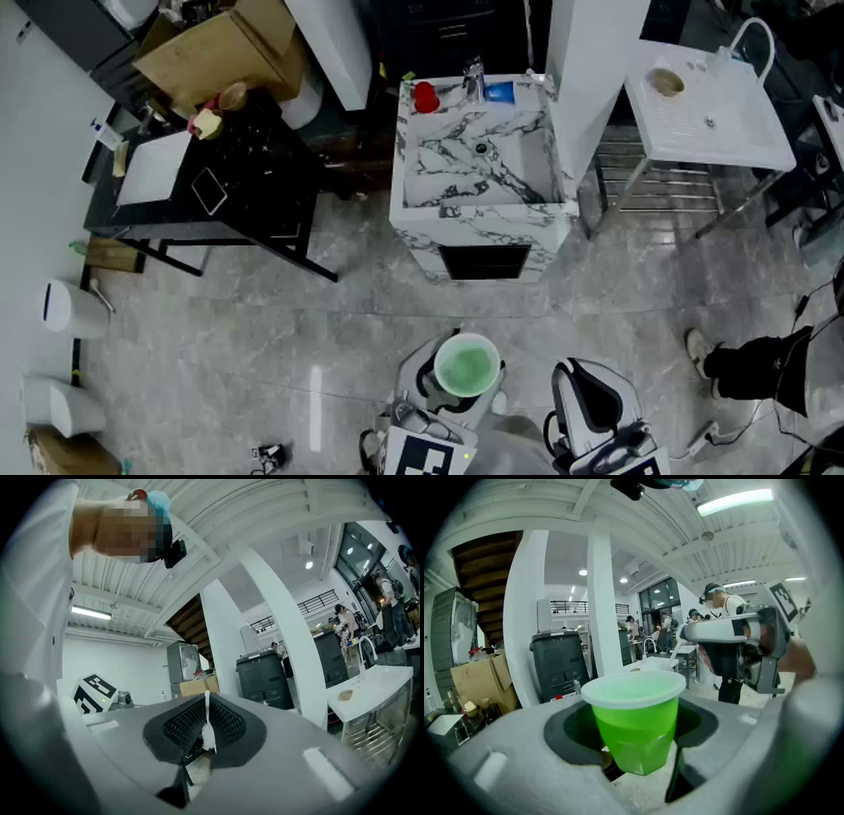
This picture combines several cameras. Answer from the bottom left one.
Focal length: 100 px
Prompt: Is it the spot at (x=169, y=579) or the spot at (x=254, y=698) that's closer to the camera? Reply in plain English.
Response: Looks like the spot at (x=254, y=698).

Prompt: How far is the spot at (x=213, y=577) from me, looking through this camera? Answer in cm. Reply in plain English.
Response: 137 cm or so.

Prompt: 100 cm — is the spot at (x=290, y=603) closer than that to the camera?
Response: yes

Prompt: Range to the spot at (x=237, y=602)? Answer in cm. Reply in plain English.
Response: Close to 496 cm.

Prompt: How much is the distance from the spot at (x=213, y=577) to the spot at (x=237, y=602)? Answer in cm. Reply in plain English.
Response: Straight line: 406 cm.

